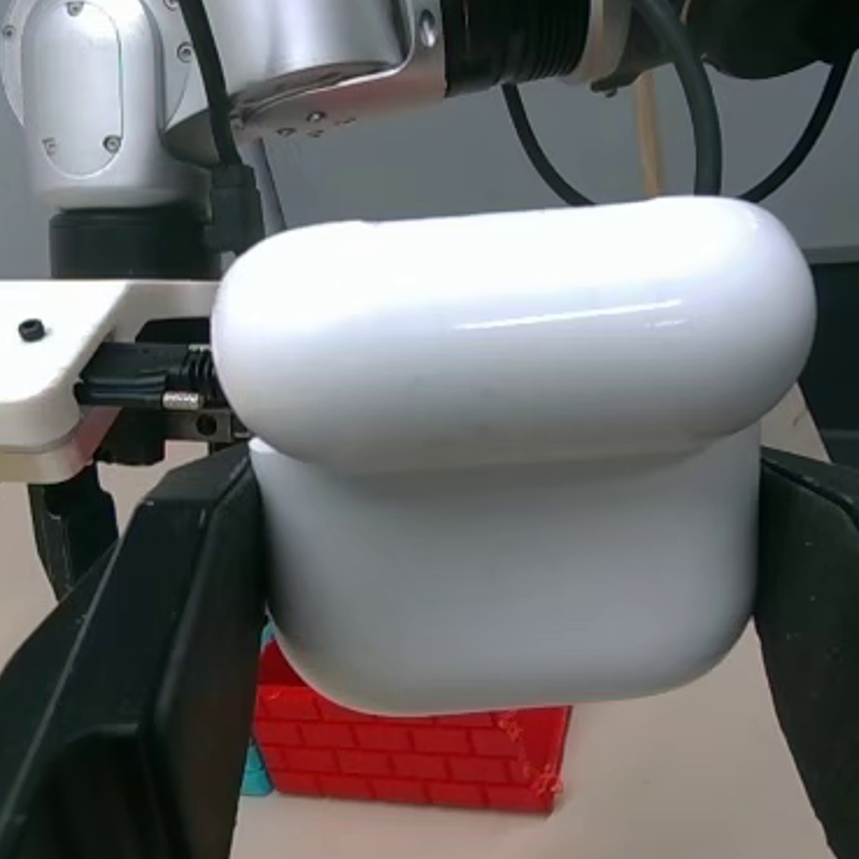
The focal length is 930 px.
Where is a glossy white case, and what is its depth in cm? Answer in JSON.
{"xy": [503, 408], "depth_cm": 7.4}
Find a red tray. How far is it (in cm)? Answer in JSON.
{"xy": [478, 762], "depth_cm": 21.3}
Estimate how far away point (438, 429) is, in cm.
7.6
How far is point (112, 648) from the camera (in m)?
0.064
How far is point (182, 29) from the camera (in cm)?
23.5
